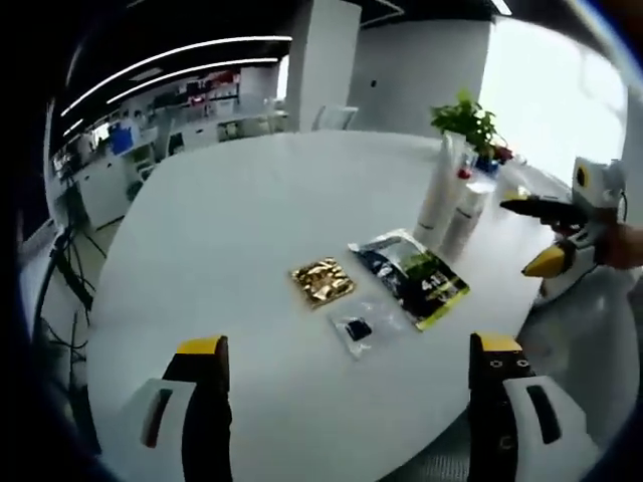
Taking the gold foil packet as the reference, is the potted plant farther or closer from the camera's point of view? Farther.
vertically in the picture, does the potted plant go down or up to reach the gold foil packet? Down.
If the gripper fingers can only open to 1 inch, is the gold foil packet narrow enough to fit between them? No.
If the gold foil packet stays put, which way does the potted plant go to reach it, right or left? Left.
